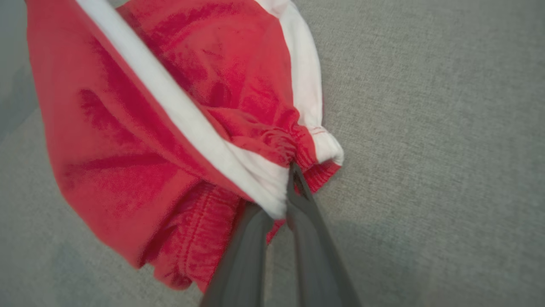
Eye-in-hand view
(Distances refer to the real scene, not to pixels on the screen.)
Pixel x=191, y=24 and pixel x=478, y=252 sit about 21.2 cm from each other.
Along the camera's viewing axis, pixel x=238, y=12 is 15.0 cm out.
Looking at pixel x=442, y=134 and pixel x=379, y=53, the one further back is pixel x=379, y=53.
Measured from the camera, pixel x=478, y=252 is 9.1 cm away.
The estimated distance from pixel x=238, y=12 to pixel x=316, y=66 is 7.5 cm.
Pixel x=316, y=66 has a depth from the camera of 12.8 cm.
As far as I can tell, pixel x=191, y=24 is 14.7 cm from the camera.
The distance from the camera to pixel x=93, y=267 is 12.8 cm.
